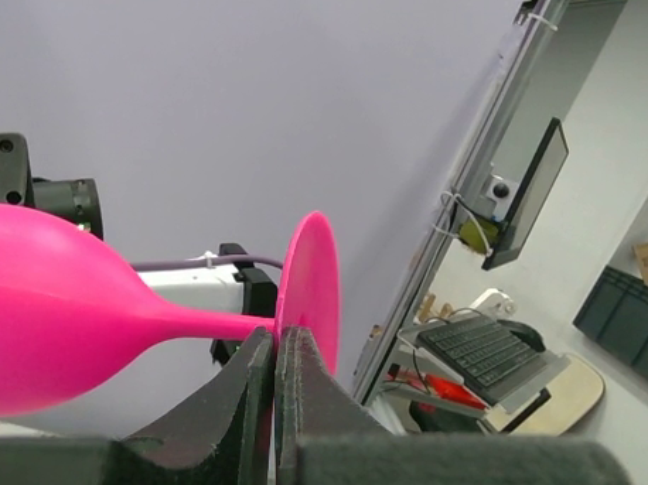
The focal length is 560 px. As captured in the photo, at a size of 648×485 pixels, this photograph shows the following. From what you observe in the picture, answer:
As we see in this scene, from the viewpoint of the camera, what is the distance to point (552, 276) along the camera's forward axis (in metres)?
3.141

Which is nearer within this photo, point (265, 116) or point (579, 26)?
point (265, 116)

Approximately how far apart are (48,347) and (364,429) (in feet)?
0.418

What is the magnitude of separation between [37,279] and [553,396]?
287.0 centimetres

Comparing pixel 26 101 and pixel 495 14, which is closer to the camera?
pixel 26 101

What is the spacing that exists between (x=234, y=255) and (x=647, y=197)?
2774 millimetres

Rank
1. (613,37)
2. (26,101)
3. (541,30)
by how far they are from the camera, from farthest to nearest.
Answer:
(613,37) > (541,30) > (26,101)

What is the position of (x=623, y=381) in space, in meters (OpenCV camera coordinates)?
(1.352, 0.627, 2.506)

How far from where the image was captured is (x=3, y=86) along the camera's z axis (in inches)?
27.84

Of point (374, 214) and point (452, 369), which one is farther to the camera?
point (374, 214)

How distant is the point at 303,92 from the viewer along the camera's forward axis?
789mm

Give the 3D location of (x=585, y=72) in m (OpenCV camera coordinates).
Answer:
(1.581, -1.026, 3.445)

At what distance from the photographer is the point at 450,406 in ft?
4.996

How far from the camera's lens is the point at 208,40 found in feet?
2.426

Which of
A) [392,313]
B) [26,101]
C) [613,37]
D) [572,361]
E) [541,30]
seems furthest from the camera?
[613,37]

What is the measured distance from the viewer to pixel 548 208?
3350mm

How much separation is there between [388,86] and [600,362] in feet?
7.708

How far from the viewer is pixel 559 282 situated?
3084mm

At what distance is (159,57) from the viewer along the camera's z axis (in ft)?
2.409

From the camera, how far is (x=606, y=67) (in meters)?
3.285

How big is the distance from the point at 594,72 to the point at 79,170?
3.359m

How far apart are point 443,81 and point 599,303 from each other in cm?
227.0

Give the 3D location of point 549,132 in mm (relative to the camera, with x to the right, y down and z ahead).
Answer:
(279, -136, 700)
